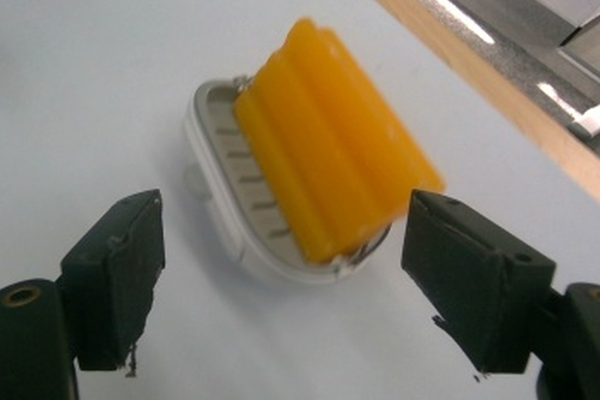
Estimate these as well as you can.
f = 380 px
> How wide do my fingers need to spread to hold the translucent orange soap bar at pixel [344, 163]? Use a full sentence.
A gripper closing on the translucent orange soap bar at pixel [344, 163] needs an opening of about 69 millimeters.
